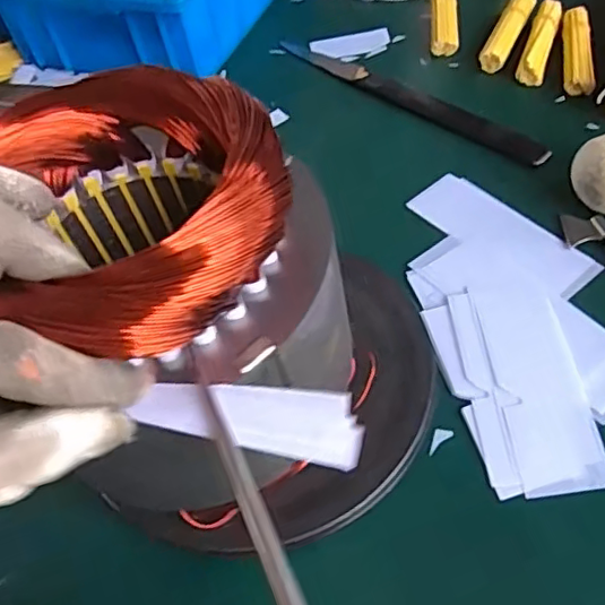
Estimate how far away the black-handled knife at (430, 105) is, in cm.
52.9
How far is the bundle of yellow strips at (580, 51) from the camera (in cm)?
52.5
